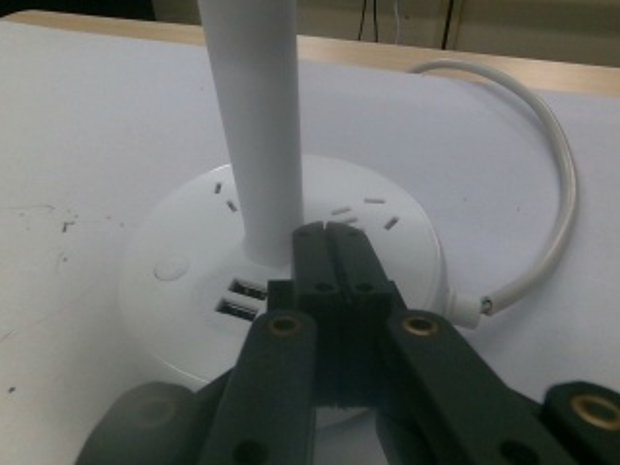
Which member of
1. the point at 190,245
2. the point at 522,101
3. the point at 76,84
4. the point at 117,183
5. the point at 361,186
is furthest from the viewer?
the point at 76,84

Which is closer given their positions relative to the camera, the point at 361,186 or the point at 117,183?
the point at 361,186

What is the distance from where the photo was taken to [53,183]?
23.6 centimetres

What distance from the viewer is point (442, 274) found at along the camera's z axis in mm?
146

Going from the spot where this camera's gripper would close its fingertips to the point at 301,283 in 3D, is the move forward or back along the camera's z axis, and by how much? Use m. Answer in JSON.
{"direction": "back", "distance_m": 0.029}

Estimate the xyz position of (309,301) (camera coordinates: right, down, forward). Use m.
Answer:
(0.000, 0.013, 0.081)

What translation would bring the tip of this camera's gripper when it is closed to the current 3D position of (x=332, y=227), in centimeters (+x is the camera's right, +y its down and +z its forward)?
(0.3, -0.8, 0.7)

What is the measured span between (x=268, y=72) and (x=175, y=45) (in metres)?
0.336

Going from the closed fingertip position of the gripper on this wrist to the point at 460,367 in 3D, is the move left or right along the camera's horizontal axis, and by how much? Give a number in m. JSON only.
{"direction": "right", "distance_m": 0.019}

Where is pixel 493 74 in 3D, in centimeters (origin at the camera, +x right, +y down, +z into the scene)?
(12.6, -10.9, 29.6)

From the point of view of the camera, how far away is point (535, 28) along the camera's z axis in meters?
1.223

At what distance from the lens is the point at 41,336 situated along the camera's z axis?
0.161 m

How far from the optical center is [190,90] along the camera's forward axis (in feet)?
1.039

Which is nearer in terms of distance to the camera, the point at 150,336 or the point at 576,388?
the point at 576,388

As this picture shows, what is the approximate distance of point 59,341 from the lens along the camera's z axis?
0.159 m

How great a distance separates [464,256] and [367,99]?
5.93 inches

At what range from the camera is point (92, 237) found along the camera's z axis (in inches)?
7.96

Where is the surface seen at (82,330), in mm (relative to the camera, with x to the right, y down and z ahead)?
(-91, 39, 163)

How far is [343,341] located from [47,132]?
287mm

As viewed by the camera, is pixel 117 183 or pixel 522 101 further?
pixel 522 101

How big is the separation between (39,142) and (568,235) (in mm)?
311

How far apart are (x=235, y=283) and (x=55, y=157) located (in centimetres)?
18.9

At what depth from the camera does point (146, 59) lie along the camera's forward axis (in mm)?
365

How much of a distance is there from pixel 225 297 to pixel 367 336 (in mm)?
68

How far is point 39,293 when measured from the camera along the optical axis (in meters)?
0.177

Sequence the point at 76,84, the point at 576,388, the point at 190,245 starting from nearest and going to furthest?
the point at 576,388 → the point at 190,245 → the point at 76,84

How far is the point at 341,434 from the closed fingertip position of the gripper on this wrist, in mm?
58
